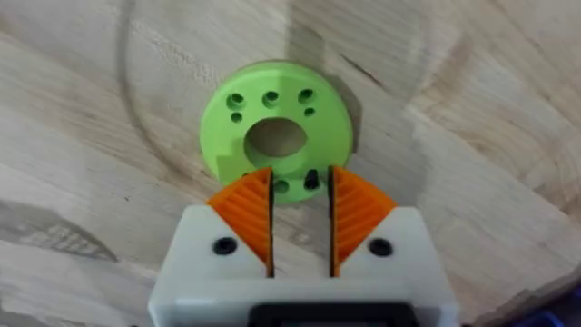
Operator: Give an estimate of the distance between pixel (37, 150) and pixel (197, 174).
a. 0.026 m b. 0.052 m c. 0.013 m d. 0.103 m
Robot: d.
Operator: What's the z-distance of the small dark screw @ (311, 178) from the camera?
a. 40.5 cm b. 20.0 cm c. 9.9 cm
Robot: b.
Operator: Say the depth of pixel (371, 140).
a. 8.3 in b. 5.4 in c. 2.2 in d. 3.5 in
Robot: a.
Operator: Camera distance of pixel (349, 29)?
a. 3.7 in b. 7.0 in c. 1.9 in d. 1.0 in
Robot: b.
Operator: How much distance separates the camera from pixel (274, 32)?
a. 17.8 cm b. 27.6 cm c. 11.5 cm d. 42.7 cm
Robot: a.
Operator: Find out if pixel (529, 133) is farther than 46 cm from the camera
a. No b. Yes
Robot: a.
